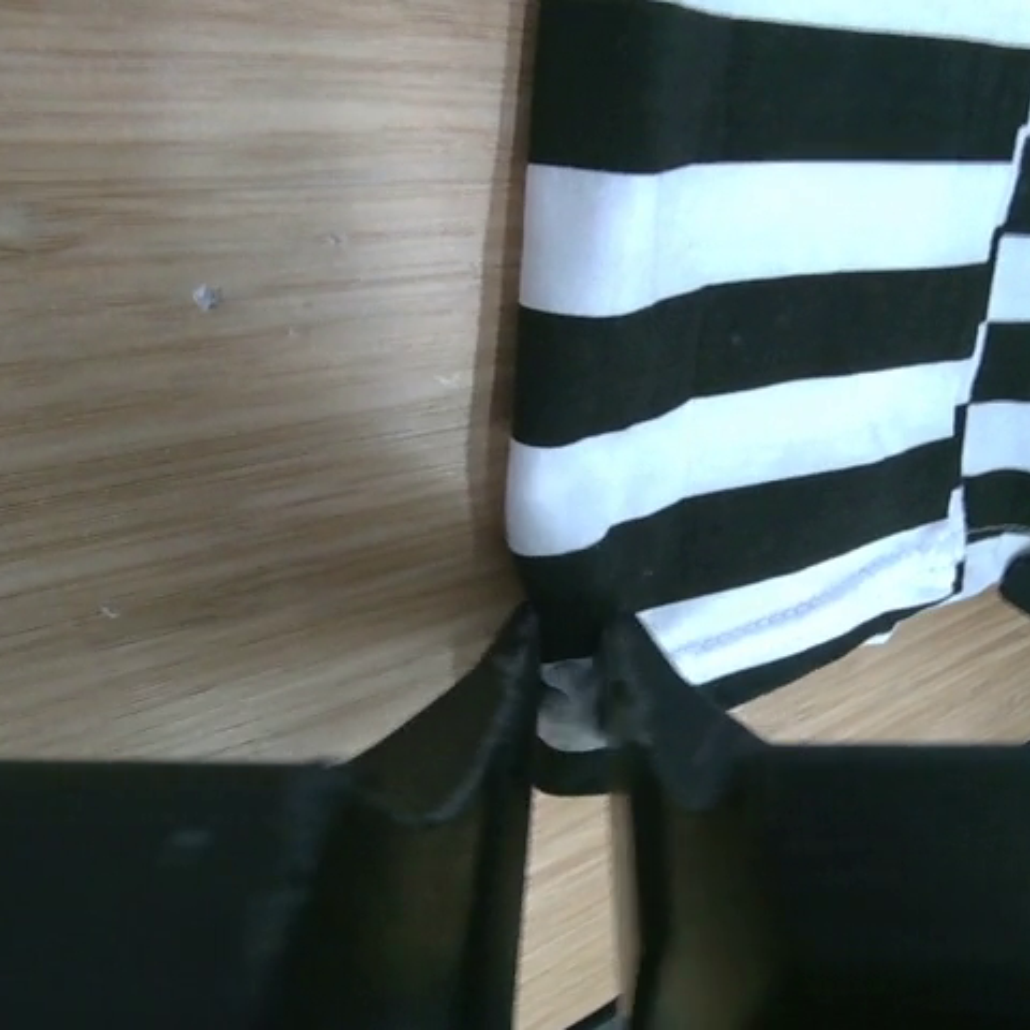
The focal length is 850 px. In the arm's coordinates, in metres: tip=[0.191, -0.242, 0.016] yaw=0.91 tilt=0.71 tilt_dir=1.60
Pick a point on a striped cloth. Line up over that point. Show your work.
Striped cloth: pixel (842, 237)
Spot straight below the gripper: (575, 622)
Gap right in the image ≈ 0.054 m
Gap up in the image ≈ 0.063 m
Image right, in the arm's axes = (cos(yaw), sin(yaw)) = (cos(0.91), sin(0.91)) = (0.614, 0.790)
Image up, in the arm's axes = (-sin(yaw), cos(yaw)) = (-0.790, 0.614)
Move = gap right × image right + gap up × image up = 0.054 × (0.614, 0.790) + 0.063 × (-0.790, 0.614) = (-0.017, 0.081) m
New position = tip + move = (0.191, -0.242) + (-0.017, 0.081) = (0.174, -0.161) m
Length of the move = √((-0.017)² + 0.081²) = 0.083 m
Lined up to begin with (within 0.02 m)? 0.083 ≥ 0.02, so no
